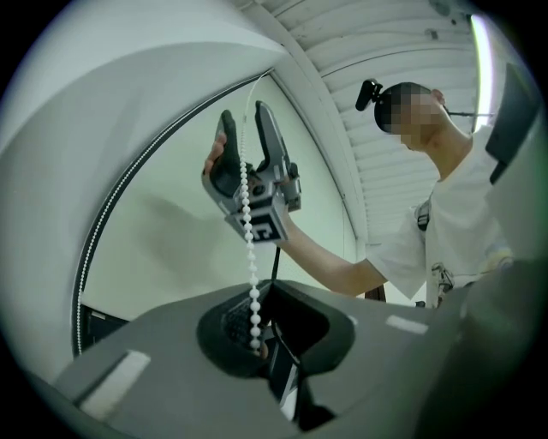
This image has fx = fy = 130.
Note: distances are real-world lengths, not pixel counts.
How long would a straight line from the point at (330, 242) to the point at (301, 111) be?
Somewhere around 1123mm.
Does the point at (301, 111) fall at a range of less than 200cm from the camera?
yes
